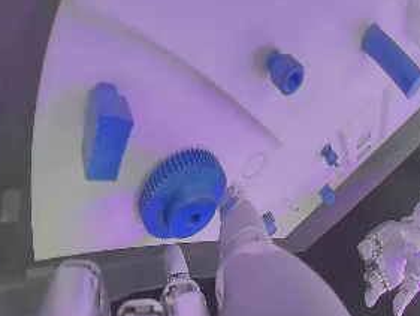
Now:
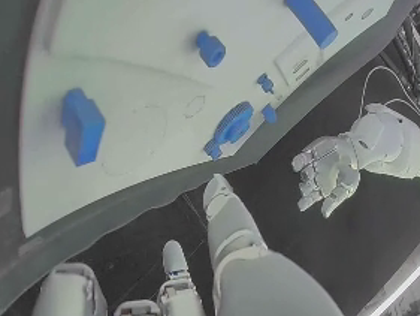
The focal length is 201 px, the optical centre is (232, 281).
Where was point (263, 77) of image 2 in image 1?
[328, 148]
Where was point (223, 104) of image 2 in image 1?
[284, 171]
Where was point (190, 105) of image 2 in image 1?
[248, 162]
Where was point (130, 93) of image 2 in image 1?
[178, 118]
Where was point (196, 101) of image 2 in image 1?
[256, 158]
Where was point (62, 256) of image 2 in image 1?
hidden
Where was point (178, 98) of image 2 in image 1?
[236, 146]
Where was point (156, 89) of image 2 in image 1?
[210, 123]
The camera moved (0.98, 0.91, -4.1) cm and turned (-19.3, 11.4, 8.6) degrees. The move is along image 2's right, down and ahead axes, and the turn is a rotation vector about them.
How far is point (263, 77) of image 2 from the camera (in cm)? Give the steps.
Match in image 1: (328, 148)
Lens distortion: too large to triangulate
Estimated depth ≈ 19.0 cm
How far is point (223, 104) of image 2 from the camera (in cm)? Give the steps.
Match in image 1: (284, 171)
Lens distortion: too large to triangulate
Estimated depth ≈ 19.3 cm
